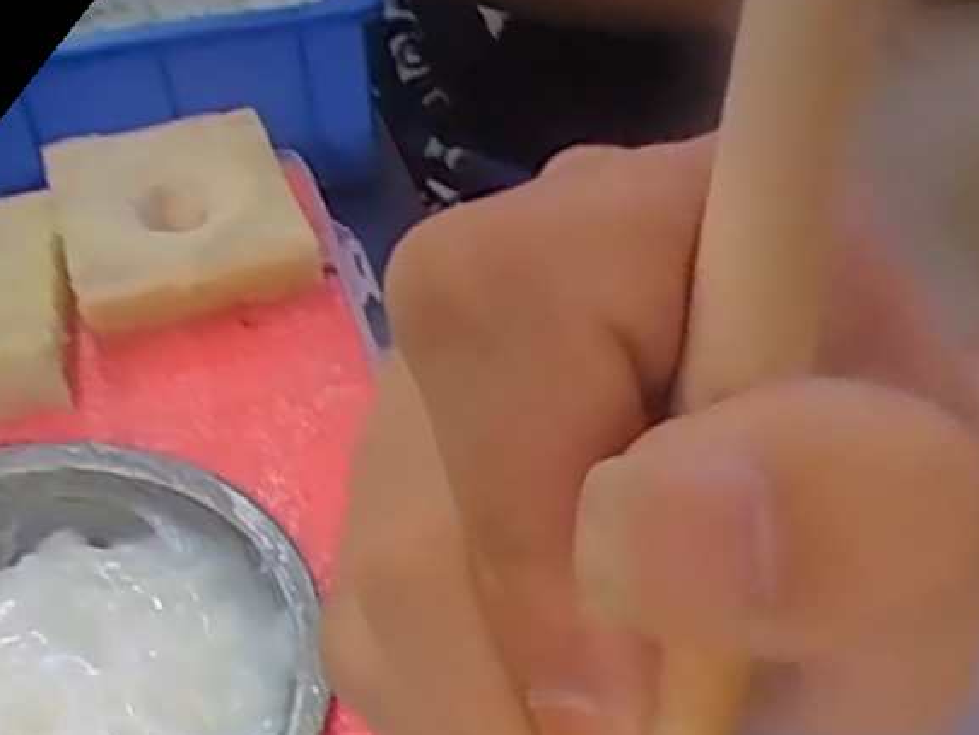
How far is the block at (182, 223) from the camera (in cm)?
40.6
